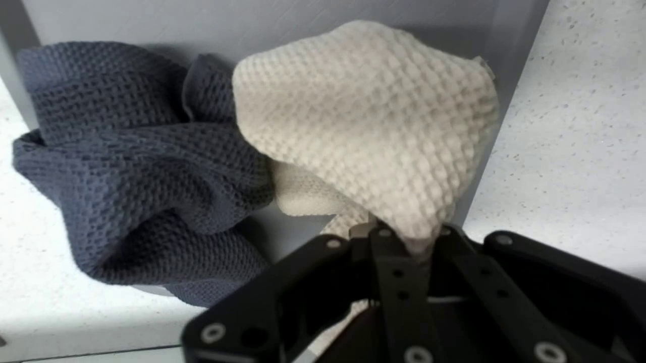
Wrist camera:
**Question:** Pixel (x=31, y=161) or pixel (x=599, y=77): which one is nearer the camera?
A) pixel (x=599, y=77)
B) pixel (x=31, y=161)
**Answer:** B

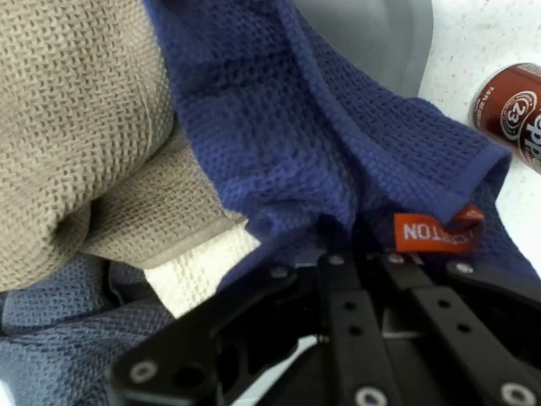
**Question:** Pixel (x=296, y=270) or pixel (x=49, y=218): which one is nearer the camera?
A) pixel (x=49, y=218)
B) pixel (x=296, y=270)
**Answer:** B

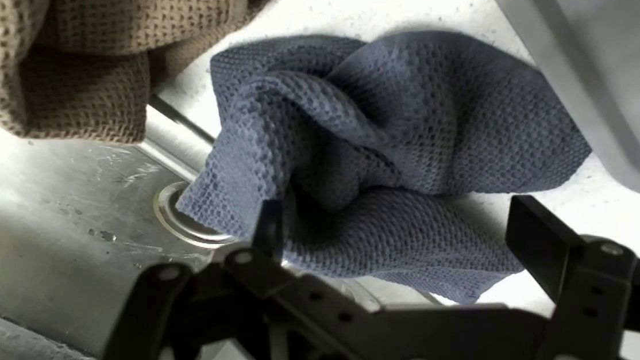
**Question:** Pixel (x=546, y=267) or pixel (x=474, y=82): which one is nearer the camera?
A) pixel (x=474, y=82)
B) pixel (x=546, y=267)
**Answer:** B

